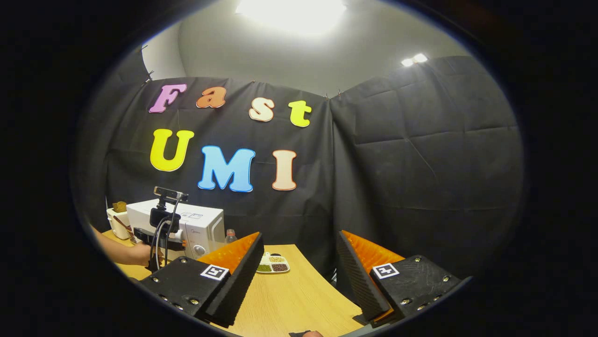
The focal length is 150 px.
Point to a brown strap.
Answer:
(118,218)

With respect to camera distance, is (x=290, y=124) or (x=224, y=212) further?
(x=290, y=124)

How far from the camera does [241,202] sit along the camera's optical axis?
2.819 ft

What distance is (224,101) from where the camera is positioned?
3.036 ft

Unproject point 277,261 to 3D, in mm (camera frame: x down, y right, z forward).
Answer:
(472, -99, 584)

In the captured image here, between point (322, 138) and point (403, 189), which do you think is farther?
point (322, 138)

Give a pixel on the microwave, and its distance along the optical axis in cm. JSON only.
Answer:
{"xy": [198, 225], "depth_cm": 38.7}

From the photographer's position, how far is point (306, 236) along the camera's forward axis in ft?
3.06

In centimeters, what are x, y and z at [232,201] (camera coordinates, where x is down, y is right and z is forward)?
(20.7, -40.7, 84.1)

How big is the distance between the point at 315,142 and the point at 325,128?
0.16 metres

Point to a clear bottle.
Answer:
(229, 235)

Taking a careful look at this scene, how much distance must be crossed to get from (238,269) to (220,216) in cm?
64.5

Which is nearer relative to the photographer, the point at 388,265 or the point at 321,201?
the point at 388,265

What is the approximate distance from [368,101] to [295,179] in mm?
744

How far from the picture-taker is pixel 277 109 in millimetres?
1071

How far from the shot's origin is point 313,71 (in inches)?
55.92

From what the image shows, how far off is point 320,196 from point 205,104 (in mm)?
1142

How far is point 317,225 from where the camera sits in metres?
0.96

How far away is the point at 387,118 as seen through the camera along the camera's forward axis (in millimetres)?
637

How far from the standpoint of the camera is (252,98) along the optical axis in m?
1.02
